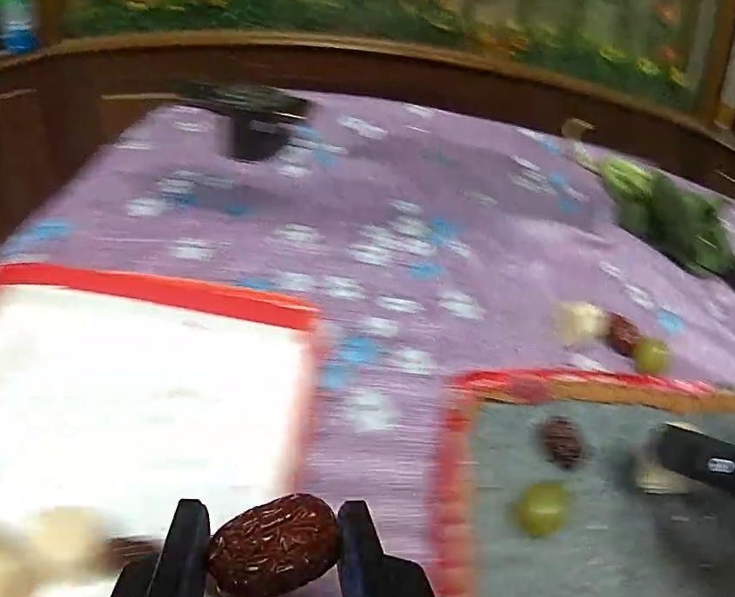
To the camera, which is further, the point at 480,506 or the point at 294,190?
the point at 294,190

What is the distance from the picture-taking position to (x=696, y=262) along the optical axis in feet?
1.485

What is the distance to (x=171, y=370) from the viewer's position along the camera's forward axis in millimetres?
259

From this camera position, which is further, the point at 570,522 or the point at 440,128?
the point at 440,128

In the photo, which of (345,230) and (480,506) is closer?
(480,506)

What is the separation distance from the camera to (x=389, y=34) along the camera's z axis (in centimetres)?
122.0

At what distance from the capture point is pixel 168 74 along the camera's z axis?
1.177 meters

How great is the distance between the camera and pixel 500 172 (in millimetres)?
548

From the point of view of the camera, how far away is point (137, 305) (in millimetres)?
281

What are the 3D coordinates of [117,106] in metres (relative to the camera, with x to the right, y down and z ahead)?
(-0.609, -0.513, 1.214)

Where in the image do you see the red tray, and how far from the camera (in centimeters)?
[139, 295], 28.0 centimeters

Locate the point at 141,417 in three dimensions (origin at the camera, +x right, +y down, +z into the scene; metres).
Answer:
(-0.105, 0.055, 0.232)

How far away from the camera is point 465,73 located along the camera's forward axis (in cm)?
121.2

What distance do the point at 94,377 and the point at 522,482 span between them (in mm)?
216

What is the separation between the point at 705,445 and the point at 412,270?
226mm

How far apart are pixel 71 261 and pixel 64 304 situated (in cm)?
5.9

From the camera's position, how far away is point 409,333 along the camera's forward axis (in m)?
0.314

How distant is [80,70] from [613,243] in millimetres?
1267
